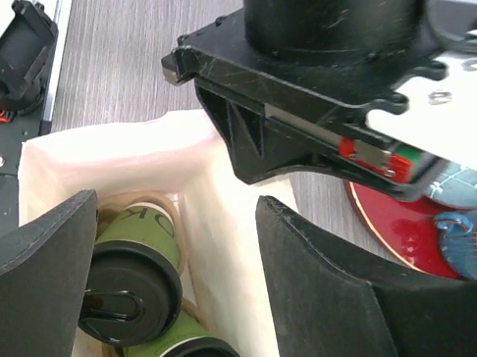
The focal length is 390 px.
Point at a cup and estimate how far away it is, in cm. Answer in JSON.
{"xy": [133, 295], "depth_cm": 27.5}
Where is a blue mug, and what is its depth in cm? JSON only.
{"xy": [467, 232], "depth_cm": 44.1}
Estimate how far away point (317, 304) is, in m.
0.08
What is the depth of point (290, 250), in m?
0.10
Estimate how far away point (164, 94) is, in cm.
48.8
